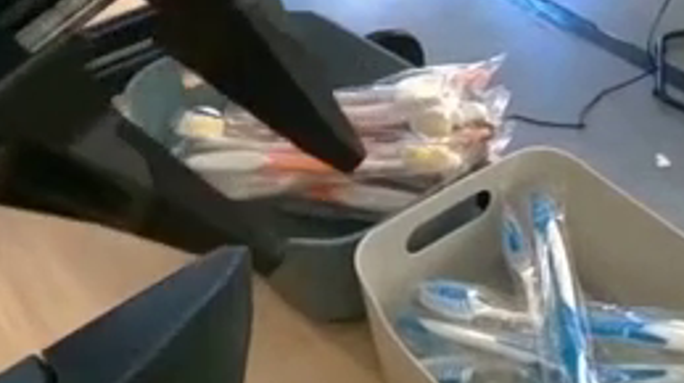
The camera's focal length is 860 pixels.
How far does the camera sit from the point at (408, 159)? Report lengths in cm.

Approximately 45.7cm.

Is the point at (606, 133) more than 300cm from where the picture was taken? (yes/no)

no

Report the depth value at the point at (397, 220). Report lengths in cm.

42.7cm from the camera.

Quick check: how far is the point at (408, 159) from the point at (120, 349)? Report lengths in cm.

It comes to 38.5cm.

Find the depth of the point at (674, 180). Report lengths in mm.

It's roughly 1777mm from the lens.

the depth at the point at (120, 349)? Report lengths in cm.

7.7cm or so.

